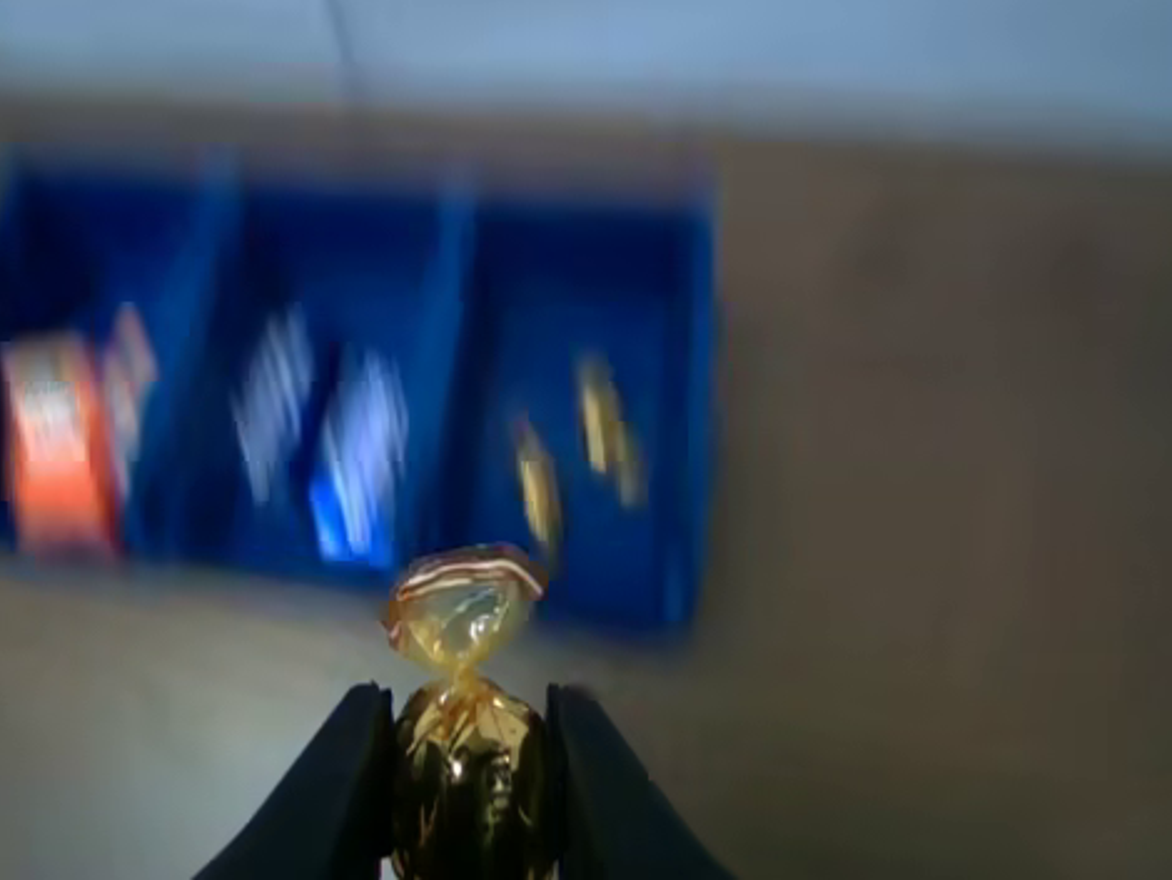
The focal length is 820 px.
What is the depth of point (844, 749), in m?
0.314
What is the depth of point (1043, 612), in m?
0.330
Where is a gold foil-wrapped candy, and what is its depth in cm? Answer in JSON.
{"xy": [470, 766], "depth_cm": 8.1}
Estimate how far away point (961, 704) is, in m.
0.318
